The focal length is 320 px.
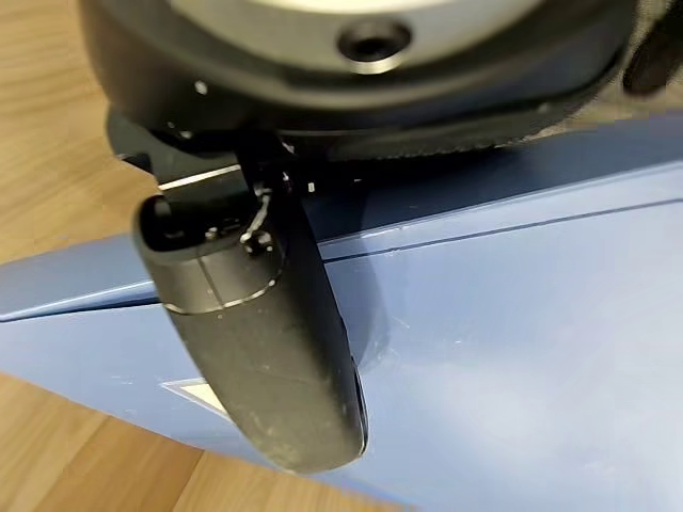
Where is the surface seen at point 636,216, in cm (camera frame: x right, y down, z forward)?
(6.9, -1.2, 7.5)

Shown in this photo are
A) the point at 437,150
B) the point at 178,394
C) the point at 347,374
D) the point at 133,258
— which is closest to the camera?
the point at 437,150

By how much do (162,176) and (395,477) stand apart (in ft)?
0.712

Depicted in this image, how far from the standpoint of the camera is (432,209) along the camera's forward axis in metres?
0.076

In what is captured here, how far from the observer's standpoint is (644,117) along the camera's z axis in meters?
0.081

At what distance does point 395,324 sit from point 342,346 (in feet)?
0.082

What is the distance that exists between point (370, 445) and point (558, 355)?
11.3 cm

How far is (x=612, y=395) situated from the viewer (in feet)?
0.380

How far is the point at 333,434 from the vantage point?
0.310ft

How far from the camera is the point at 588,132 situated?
3.15 inches

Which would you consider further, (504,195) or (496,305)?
(496,305)

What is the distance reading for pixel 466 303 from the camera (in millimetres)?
94

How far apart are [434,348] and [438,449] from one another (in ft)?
0.312

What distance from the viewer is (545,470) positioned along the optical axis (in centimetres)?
17.2

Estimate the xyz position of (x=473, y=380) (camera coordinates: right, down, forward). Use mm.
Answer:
(49, 42, 120)

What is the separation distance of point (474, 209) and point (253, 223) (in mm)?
49

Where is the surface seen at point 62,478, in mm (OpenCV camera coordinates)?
(-287, 218, 323)

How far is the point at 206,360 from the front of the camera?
2.91 inches

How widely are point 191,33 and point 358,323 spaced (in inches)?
3.23

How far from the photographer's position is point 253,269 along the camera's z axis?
0.063m

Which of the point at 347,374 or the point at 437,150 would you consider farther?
the point at 347,374

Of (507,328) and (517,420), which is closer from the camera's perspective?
(507,328)

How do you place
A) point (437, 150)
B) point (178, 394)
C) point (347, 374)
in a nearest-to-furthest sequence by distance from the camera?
point (437, 150), point (347, 374), point (178, 394)
